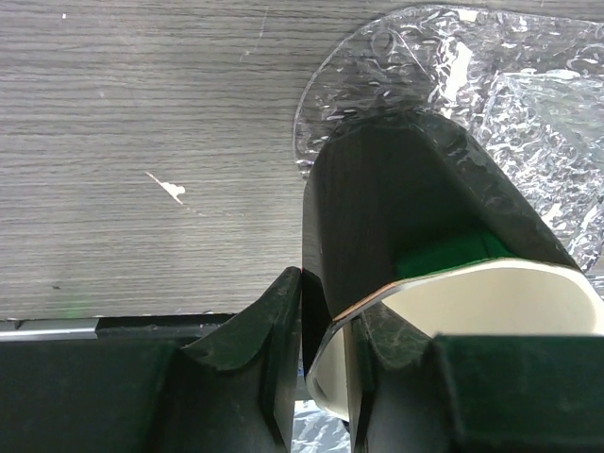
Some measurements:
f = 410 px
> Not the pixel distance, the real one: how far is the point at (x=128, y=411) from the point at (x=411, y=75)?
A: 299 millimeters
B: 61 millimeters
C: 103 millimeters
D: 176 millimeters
D
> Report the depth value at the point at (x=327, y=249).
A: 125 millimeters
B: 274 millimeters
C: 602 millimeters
A
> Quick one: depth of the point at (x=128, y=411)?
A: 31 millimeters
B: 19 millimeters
A
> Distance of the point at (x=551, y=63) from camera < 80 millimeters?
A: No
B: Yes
A
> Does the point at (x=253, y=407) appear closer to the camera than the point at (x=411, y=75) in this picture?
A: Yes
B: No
A
